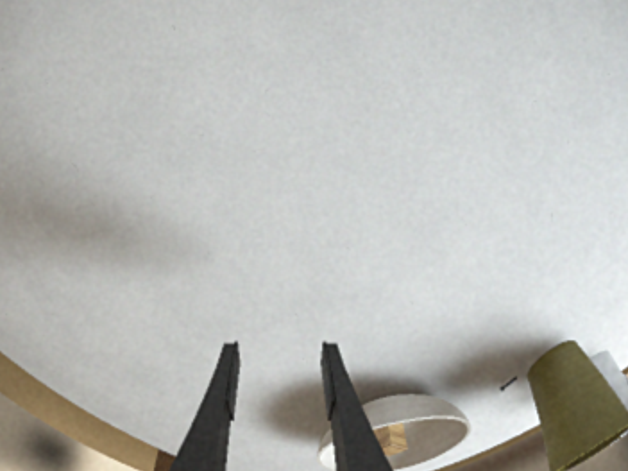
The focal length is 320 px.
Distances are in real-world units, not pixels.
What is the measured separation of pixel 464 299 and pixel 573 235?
80mm

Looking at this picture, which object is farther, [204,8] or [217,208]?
[217,208]

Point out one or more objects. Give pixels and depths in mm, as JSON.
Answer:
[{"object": "block", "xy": [392, 439], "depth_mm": 208}, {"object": "cup", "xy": [575, 407], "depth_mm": 155}]

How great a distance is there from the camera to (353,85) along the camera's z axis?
0.107 meters

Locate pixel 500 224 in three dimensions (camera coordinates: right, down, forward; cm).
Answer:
(9.2, -0.7, 14.1)

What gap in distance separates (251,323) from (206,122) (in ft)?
0.350

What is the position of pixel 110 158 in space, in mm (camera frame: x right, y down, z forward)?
(-84, -34, 113)

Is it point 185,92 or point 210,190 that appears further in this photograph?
point 210,190

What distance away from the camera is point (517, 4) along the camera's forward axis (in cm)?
8.7

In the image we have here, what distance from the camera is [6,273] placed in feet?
0.455

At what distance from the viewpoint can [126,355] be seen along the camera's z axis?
181 millimetres

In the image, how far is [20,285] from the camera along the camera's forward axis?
14.5 cm

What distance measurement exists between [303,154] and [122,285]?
0.117m

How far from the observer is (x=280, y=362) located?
18.6 centimetres

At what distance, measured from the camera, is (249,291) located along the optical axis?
0.154 meters

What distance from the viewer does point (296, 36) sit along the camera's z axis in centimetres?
9.6

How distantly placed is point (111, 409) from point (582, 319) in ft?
1.399

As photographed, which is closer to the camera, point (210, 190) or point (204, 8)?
point (204, 8)
